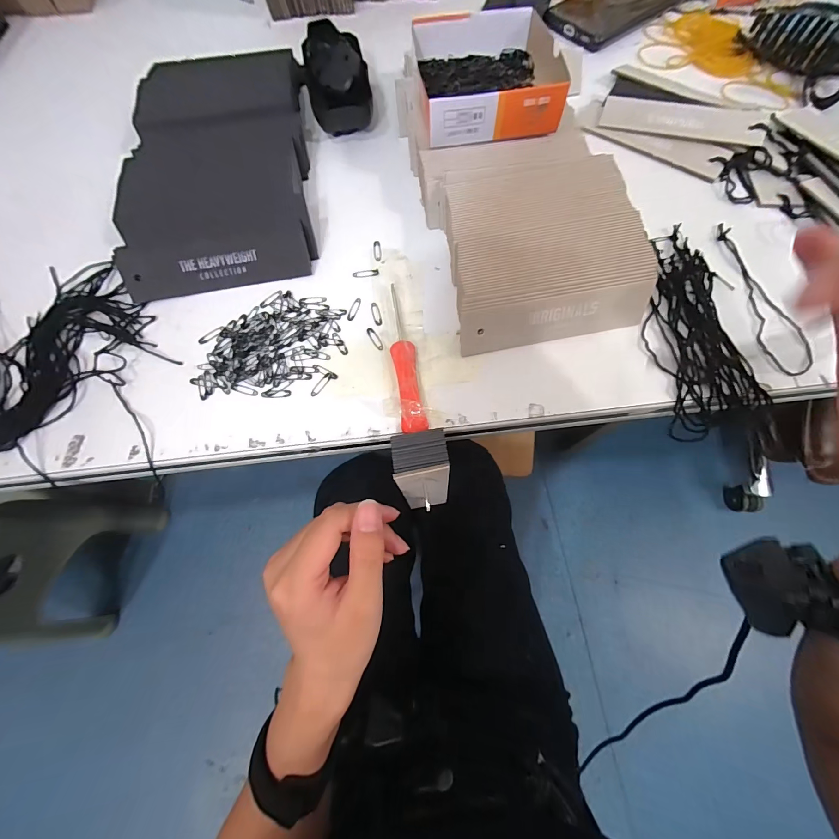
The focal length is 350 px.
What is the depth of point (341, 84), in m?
0.291
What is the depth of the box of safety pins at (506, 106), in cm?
26.7
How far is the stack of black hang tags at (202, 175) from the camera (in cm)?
28.5
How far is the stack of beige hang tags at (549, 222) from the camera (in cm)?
25.1
